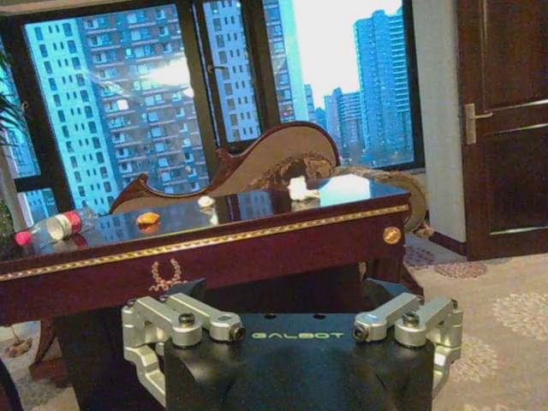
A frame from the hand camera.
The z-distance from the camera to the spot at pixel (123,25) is 2.306m.
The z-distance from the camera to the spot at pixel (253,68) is 2.460m.
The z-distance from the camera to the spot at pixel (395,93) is 2.679m.
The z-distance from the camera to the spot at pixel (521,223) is 1.995m.
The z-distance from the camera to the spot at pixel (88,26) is 2.273m.
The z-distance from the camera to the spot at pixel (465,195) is 2.010m.
